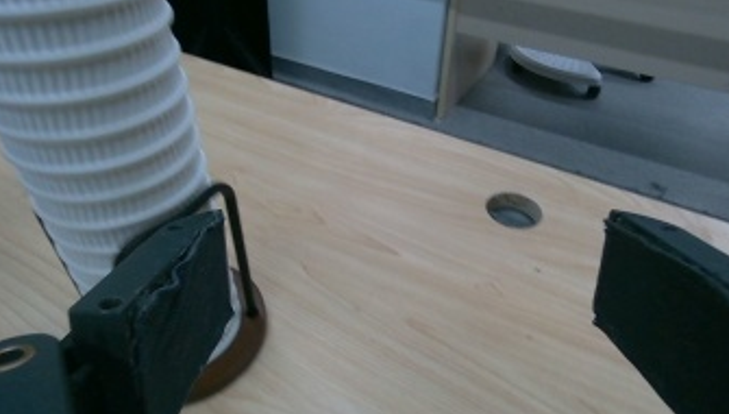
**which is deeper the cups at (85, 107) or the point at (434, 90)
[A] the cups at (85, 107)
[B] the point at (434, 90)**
B

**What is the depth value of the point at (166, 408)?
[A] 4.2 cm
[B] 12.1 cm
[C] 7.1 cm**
C

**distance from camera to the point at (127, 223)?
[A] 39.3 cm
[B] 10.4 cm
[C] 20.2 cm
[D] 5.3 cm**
C

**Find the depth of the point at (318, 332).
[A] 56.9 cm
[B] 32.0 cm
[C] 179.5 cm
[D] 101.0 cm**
B

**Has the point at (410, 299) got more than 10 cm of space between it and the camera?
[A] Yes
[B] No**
A

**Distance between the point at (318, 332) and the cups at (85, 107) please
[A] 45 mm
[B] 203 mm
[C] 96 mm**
B

